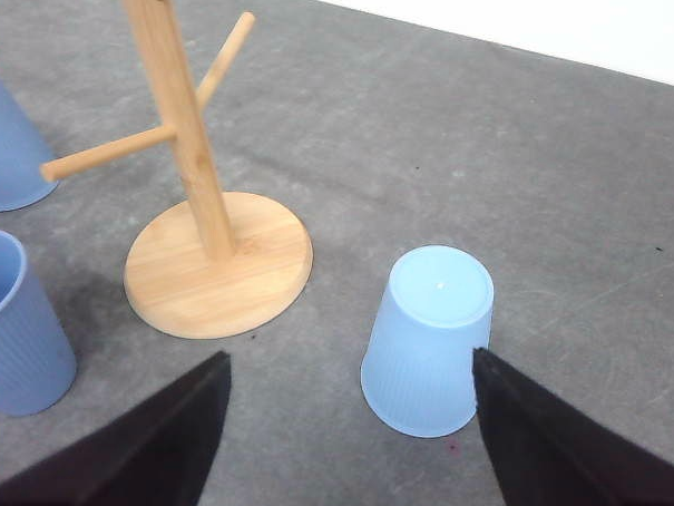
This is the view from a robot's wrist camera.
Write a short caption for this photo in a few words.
Blue cups around a wooden stand
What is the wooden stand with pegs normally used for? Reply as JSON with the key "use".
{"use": "hanging cups or mugs"}
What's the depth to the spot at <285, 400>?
34.4 cm
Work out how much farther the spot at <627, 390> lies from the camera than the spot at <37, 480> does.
27.3 cm
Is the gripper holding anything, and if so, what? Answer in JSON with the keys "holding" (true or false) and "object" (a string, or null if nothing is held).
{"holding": false, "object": null}
